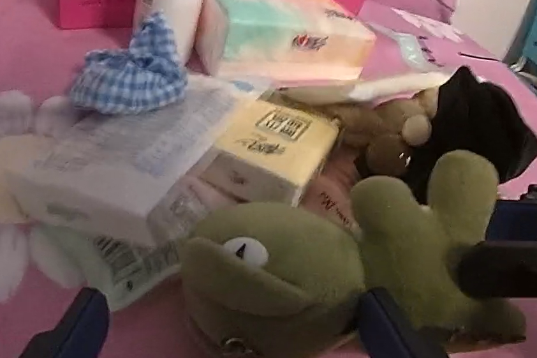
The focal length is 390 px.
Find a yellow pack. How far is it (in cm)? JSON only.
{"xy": [273, 149], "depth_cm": 18.3}
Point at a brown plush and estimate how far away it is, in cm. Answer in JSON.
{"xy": [394, 149], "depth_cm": 17.7}
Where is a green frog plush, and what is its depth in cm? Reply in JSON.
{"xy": [311, 264], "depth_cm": 11.2}
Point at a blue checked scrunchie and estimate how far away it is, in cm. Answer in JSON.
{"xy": [132, 73], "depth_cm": 16.8}
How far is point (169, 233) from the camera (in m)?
0.163
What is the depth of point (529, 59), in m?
0.735
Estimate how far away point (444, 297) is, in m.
0.108
